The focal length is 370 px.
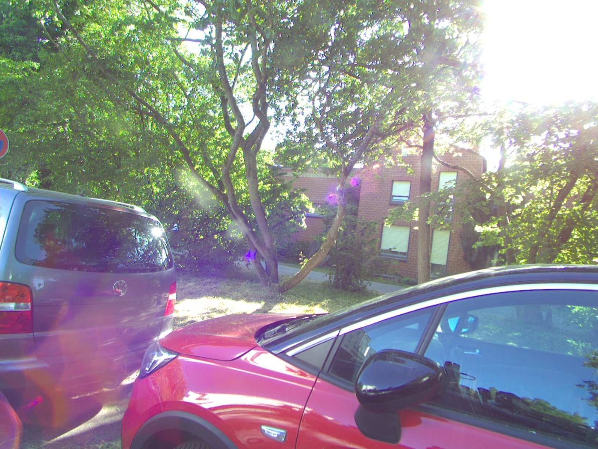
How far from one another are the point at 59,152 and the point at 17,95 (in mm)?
1237

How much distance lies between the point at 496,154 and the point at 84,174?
7653mm

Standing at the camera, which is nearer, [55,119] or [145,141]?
[55,119]

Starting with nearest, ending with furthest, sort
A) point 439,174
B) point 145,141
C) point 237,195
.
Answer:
point 145,141, point 237,195, point 439,174

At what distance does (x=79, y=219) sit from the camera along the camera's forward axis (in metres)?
2.59

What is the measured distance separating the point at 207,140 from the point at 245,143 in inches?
41.5

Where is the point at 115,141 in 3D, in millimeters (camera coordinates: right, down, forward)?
(-3935, -1721, 7761)

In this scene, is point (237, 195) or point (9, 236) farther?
point (237, 195)

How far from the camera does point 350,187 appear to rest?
69.4ft

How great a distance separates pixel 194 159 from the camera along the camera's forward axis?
9.32 meters

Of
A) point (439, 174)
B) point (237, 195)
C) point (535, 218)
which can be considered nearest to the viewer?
point (535, 218)

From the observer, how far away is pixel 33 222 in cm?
232

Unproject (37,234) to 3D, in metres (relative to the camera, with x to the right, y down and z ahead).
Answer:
(-1.73, 0.06, 2.35)

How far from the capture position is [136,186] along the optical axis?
7919mm

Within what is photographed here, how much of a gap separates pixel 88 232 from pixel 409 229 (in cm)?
1809

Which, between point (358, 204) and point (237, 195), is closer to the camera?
point (237, 195)

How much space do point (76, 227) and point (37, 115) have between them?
5579mm

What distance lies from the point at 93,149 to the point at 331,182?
1670 centimetres

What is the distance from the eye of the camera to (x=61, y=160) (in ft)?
23.7

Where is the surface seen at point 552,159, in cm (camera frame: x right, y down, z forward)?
(295, -73, 450)

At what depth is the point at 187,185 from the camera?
33.7 ft

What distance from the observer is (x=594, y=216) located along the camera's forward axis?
27.0 feet

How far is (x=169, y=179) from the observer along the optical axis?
8.57m
